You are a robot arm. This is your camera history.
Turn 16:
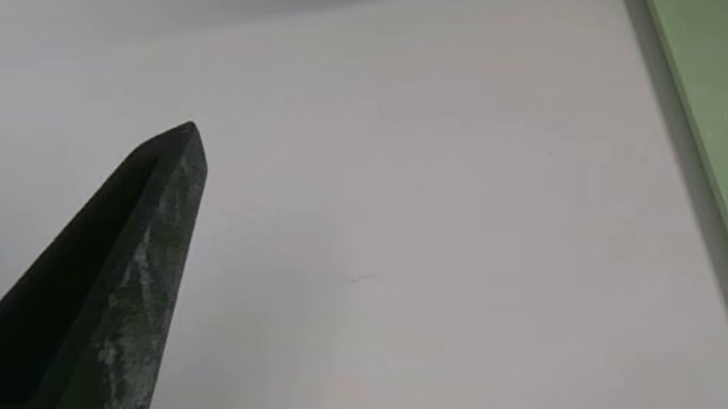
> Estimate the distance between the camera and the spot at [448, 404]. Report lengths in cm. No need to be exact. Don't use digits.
Thirty-two centimetres
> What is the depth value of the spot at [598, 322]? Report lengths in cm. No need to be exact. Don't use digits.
Thirty-two centimetres
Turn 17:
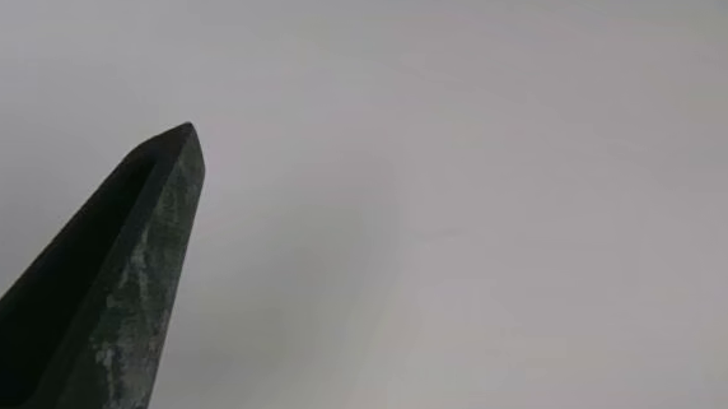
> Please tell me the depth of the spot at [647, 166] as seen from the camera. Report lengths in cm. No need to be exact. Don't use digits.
Thirty-two centimetres
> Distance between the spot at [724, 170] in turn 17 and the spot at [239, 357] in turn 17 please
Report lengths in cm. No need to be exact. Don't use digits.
Twenty centimetres
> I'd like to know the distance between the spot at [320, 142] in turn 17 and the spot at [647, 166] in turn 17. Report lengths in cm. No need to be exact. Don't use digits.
Thirteen centimetres
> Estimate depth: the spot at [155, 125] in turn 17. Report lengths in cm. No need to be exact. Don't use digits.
Thirty-six centimetres
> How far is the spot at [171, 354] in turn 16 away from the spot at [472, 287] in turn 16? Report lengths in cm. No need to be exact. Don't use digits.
Twelve centimetres
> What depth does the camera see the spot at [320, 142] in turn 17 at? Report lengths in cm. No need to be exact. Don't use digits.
Thirty-four centimetres
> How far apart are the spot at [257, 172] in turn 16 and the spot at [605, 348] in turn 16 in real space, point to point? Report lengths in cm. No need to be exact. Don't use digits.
Sixteen centimetres
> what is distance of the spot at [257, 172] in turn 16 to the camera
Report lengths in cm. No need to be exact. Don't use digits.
Thirty-six centimetres
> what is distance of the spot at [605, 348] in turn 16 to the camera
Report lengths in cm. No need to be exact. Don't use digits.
Thirty-two centimetres
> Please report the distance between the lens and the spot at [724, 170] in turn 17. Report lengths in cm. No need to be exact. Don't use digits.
Thirty-one centimetres
